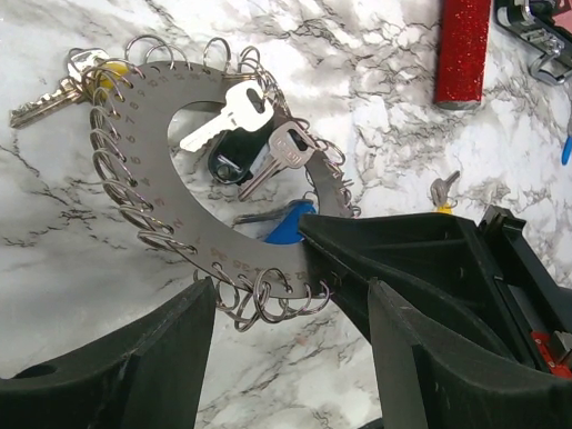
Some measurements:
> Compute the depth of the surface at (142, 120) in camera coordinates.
Somewhere near 19.0 centimeters.
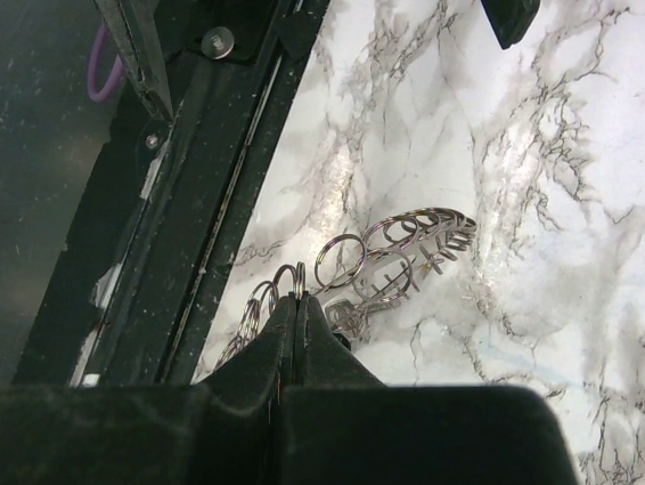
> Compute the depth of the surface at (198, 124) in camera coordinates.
Somewhere near 37.8 centimeters.
